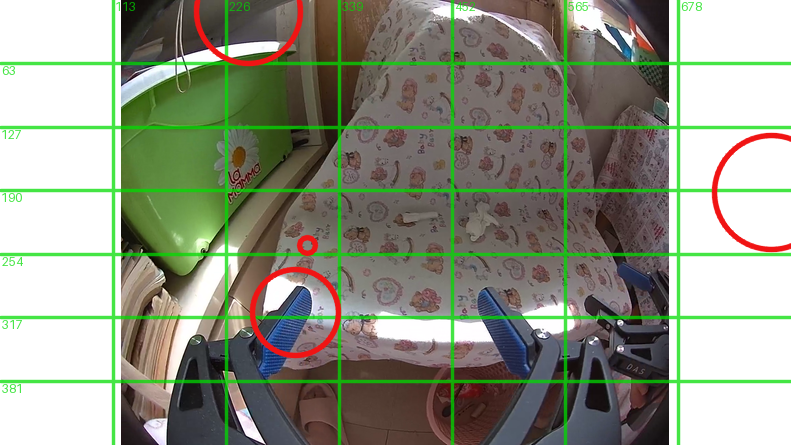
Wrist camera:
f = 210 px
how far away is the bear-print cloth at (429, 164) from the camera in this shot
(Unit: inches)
approximately 11.9 inches
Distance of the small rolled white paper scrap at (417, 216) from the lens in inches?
approximately 12.1 inches
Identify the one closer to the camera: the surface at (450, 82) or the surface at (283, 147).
the surface at (450, 82)
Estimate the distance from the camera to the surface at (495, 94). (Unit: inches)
approximately 9.2 inches
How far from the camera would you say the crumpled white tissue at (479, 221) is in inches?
approximately 11.5 inches
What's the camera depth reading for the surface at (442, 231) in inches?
approximately 11.6 inches
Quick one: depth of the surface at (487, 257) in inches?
approximately 10.3 inches
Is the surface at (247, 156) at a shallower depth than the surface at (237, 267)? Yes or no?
no
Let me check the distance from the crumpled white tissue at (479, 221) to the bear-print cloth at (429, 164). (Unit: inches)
approximately 4.5 inches
